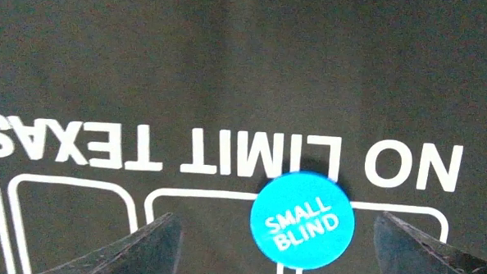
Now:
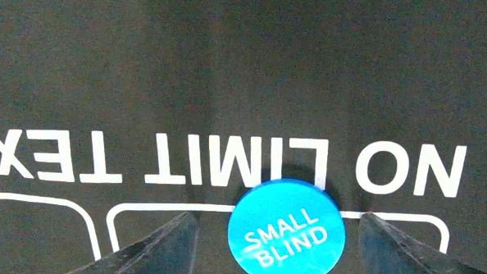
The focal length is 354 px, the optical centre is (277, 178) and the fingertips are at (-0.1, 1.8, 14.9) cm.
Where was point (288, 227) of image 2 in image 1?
[304, 214]
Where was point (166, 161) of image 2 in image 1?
[201, 152]
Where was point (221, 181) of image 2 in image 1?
[246, 172]
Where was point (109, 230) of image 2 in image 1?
[146, 213]
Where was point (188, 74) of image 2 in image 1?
[221, 75]
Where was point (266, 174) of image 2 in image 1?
[286, 166]
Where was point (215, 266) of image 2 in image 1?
[238, 248]
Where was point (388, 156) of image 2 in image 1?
[393, 153]
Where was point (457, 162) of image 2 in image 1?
[454, 160]
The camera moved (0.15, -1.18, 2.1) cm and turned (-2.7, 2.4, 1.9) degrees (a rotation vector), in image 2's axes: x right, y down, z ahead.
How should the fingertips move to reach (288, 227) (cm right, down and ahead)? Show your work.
Same point in image 1: (304, 214)
Lens distortion: small
Corrected for the turn = (304, 214) rotated by (2.7, -2.4, -1.9) degrees = (290, 196)
Shift in y = 196 - 227 = -31 px
Pixels from centre = 196 - 178 = 18 px
Depth = (focal length * move down - pixels from centre * move ahead) / shift = (354 * (-1.18) - 18 * 2.1) / (-31) = (-417.72 - 37.8) / (-31) = -455.52 / (-31) = 14.7 cm
Right of the camera = (x - centre x) * depth / focal length = (288 - 277) * 14.7 / 354 = 0.5 cm
Down from the camera = (y - centre y) * depth / focal length = (227 - 178) * 14.7 / 354 = 2.0 cm
Offset = (right, down, depth) - fingertips = (0.5, 2.0, 14.7) - (-0.1, 1.8, 14.9) = (0.6, 0.2, -0.2) cm
Between the fingers? yes
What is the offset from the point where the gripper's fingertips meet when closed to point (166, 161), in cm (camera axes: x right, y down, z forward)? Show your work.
Same point in image 1: (201, 152)
Lens distortion: small
Corrected for the turn = (201, 152) rotated by (2.7, -2.4, -1.9) degrees = (184, 138)
Shift in y = 138 - 161 = -23 px
Pixels from centre = 138 - 178 = -40 px
Depth = (focal length * move down - pixels from centre * move ahead) / shift = (354 * (-1.18) - (-40) * 2.1) / (-23) = (-417.72 - (-84)) / (-23) = -333.72 / (-23) = 14.5 cm
Right of the camera = (x - centre x) * depth / focal length = (166 - 277) * 14.5 / 354 = -4.5 cm
Down from the camera = (y - centre y) * depth / focal length = (161 - 178) * 14.5 / 354 = -0.7 cm
Offset = (right, down, depth) - fingertips = (-4.5, -0.7, 14.5) - (-0.1, 1.8, 14.9) = (-4.4, -2.5, -0.4) cm
Between the fingers? no
